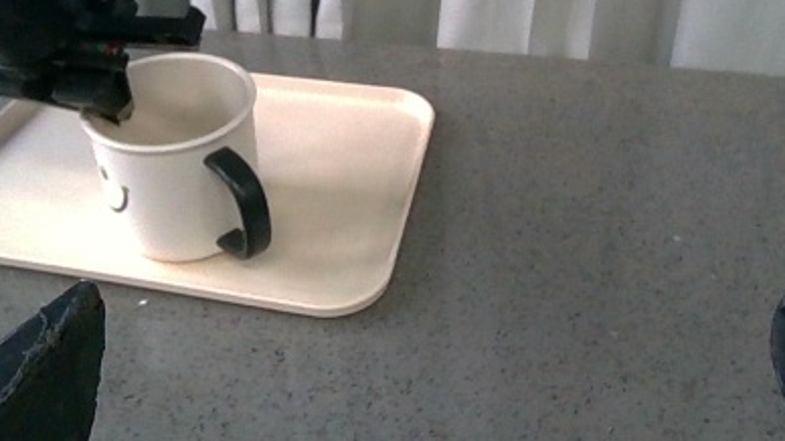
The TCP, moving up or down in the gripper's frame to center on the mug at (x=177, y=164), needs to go 15.0 centimeters down.
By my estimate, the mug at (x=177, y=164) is 40.7 centimeters from the camera.
